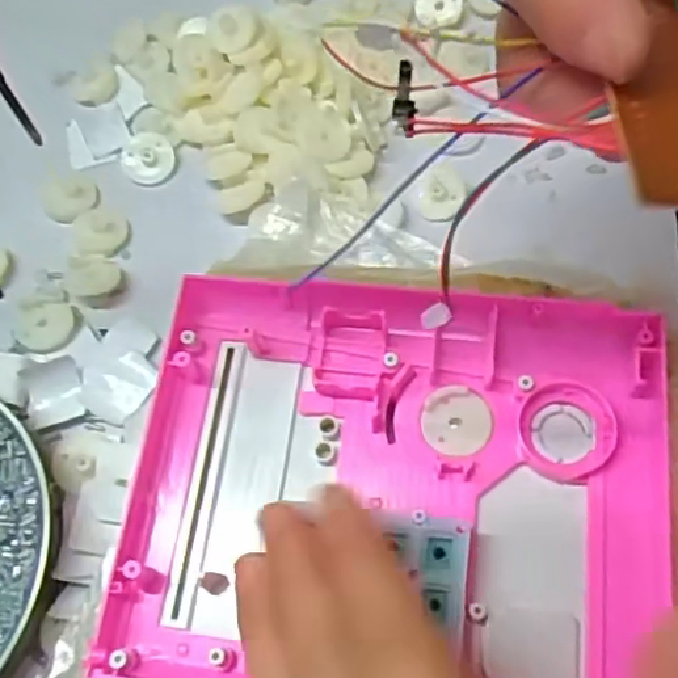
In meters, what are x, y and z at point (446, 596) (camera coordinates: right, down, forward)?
(0.031, 0.075, 0.231)

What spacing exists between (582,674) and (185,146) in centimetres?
26.7

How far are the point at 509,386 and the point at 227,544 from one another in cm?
10.5

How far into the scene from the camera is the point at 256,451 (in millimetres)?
266

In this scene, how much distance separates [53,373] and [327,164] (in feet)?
0.462

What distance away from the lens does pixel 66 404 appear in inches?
12.04

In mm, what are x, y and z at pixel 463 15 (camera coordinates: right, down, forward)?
(60, -156, 379)

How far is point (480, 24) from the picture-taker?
14.90 inches

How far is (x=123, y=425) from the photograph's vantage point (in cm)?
30.5

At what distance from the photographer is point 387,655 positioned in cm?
18.6

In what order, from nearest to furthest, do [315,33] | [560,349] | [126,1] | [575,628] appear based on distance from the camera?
[575,628] → [560,349] → [315,33] → [126,1]

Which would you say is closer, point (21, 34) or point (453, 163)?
point (453, 163)

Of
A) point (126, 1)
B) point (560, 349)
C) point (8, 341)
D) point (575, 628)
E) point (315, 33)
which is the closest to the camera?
point (575, 628)

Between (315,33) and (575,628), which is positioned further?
(315,33)

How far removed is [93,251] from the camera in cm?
33.4

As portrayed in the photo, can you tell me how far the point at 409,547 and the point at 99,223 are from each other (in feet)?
0.645

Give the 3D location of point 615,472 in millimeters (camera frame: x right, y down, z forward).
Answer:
(87, 42, 248)

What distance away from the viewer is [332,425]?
265 millimetres

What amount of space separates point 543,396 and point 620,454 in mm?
30

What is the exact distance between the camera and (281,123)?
33.8cm

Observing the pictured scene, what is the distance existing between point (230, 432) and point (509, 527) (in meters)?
0.097

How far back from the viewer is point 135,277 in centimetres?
33.4

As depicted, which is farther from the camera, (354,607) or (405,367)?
(405,367)
